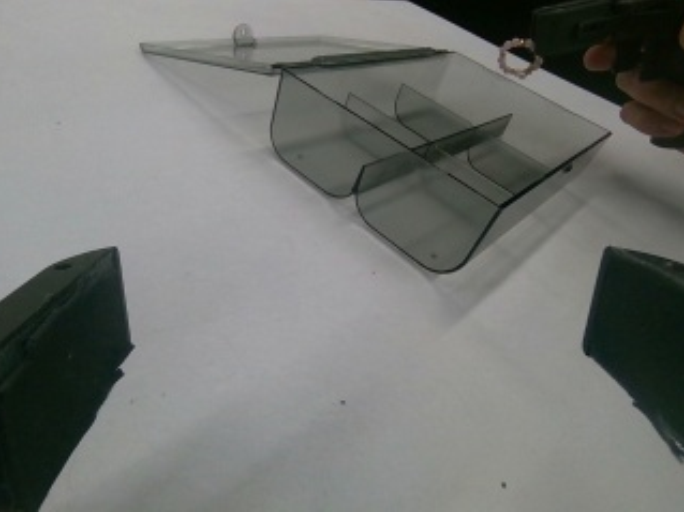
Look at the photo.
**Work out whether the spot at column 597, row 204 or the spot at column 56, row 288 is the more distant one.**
the spot at column 597, row 204

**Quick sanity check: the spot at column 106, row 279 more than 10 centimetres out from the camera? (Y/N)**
N

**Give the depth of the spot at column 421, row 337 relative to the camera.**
18.2 centimetres

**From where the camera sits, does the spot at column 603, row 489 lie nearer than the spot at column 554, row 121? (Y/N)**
Y

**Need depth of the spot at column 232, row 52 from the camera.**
34.0 centimetres

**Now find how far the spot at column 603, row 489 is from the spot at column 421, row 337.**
7.5 centimetres

